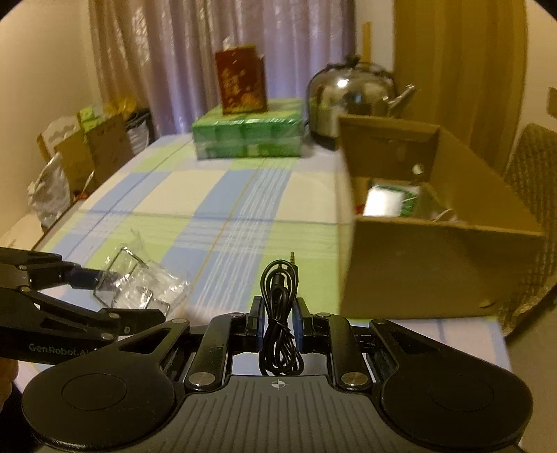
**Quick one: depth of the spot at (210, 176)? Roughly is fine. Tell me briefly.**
Roughly 541 mm.

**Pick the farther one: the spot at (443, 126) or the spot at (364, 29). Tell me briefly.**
I think the spot at (364, 29).

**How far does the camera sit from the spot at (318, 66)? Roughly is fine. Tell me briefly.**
I'd say 1246 mm.

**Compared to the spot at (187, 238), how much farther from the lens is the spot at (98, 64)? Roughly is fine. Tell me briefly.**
Just about 882 mm.

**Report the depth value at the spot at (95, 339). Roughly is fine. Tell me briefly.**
About 100 mm from the camera.

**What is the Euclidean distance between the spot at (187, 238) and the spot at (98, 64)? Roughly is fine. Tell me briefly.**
I'd say 2006 mm.

